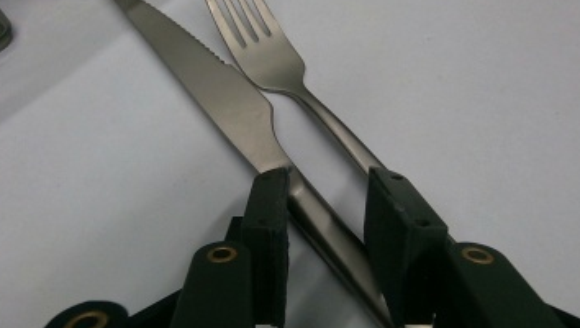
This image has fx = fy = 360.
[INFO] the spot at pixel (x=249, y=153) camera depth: 122 mm
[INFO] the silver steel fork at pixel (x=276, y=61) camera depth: 141 mm
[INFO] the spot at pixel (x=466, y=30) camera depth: 154 mm
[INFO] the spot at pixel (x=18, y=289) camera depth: 103 mm
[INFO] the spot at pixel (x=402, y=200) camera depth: 79 mm
